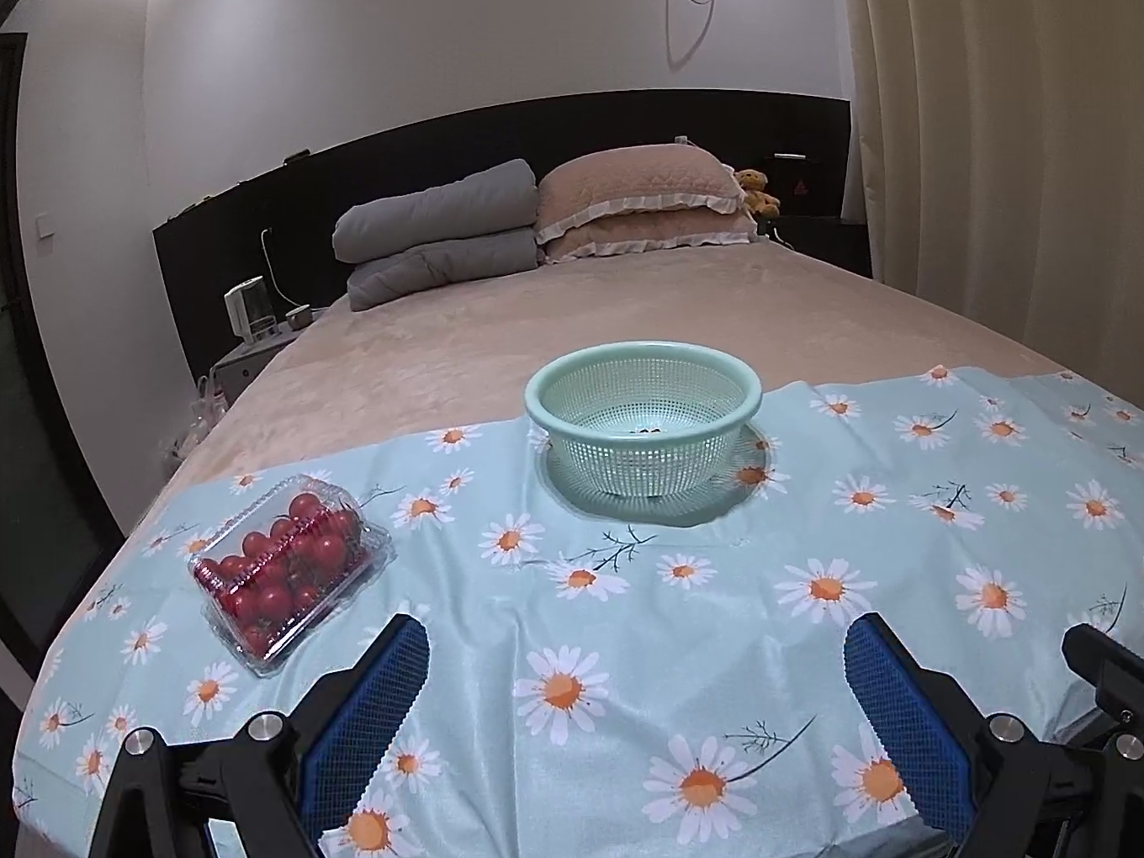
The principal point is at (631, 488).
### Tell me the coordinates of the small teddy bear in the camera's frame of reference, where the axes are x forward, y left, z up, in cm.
(173.0, -48.6, 103.0)

